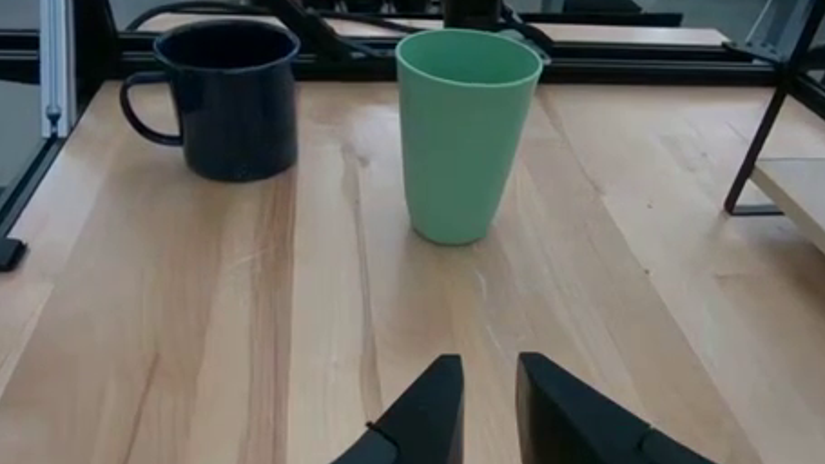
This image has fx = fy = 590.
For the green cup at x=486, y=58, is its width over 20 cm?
No.

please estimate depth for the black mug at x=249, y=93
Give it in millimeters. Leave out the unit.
394

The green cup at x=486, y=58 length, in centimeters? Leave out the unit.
13

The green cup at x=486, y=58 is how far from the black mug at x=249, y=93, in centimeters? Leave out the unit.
16

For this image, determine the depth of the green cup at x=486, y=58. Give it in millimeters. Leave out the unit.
374

